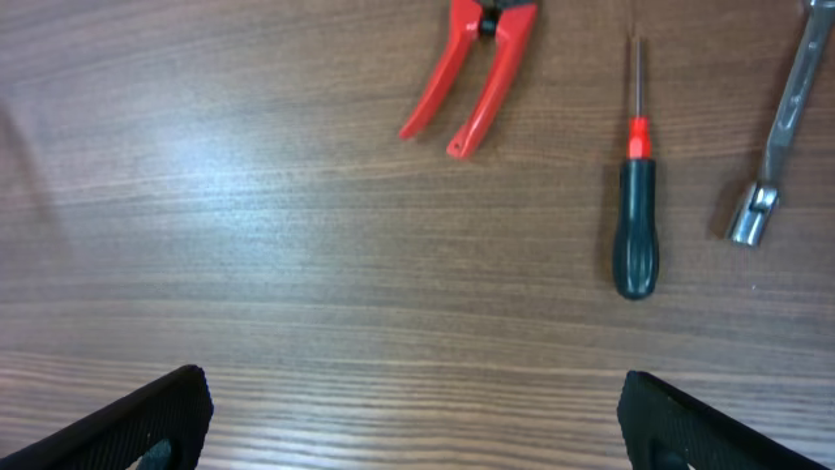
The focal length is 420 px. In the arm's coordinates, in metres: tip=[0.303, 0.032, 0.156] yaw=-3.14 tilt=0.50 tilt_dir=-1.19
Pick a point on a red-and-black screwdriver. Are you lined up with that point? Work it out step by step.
Red-and-black screwdriver: pixel (636, 239)
Where the gripper would land: (469, 299)
Gap right in the picture ~ 0.090 m
Gap up in the picture ~ 0.037 m
Picture right, in the arm's axes = (cos(yaw), sin(yaw)) = (cos(-3.14), sin(-3.14)) = (-1.000, -0.002)
Picture up, in the arm's axes = (-sin(yaw), cos(yaw)) = (0.002, -1.000)
Move = gap right * picture right + gap up * picture up = 0.090 * (-1.000, -0.002) + 0.037 * (0.002, -1.000) = (-0.090, -0.037) m
Target = tip + move = (0.303, 0.032) + (-0.090, -0.037) = (0.213, -0.005) m
Length of the move = sqrt((-0.090)**2 + (-0.037)**2) = 0.097 m
Lined up (within 0.02 m)? 0.097 >= 0.02, so no
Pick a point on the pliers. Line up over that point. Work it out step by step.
Pliers: pixel (500, 18)
Where the gripper would land: (469, 299)
Gap right in the picture ~ 0.019 m
Gap up in the picture ~ 0.167 m
Picture right, in the arm's axes = (cos(yaw), sin(yaw)) = (cos(-3.14), sin(-3.14)) = (-1.000, -0.002)
Picture up, in the arm's axes = (-sin(yaw), cos(yaw)) = (0.002, -1.000)
Move = gap right * picture right + gap up * picture up = 0.019 * (-1.000, -0.002) + 0.167 * (0.002, -1.000) = (-0.019, -0.167) m
Target = tip + move = (0.303, 0.032) + (-0.019, -0.167) = (0.284, -0.135) m
Length of the move = sqrt((-0.019)**2 + (-0.167)**2) = 0.168 m
Lined up to begin with (within 0.02 m)? 0.168 >= 0.02, so no
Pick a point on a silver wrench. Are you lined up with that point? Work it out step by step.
Silver wrench: pixel (761, 197)
Where the gripper would land: (469, 299)
Gap right in the picture ~ 0.150 m
Gap up in the picture ~ 0.059 m
Picture right, in the arm's axes = (cos(yaw), sin(yaw)) = (cos(-3.14), sin(-3.14)) = (-1.000, -0.002)
Picture up, in the arm's axes = (-sin(yaw), cos(yaw)) = (0.002, -1.000)
Move = gap right * picture right + gap up * picture up = 0.150 * (-1.000, -0.002) + 0.059 * (0.002, -1.000) = (-0.150, -0.059) m
Target = tip + move = (0.303, 0.032) + (-0.150, -0.059) = (0.153, -0.027) m
Length of the move = sqrt((-0.150)**2 + (-0.059)**2) = 0.161 m
Lined up (within 0.02 m)? 0.161 >= 0.02, so no
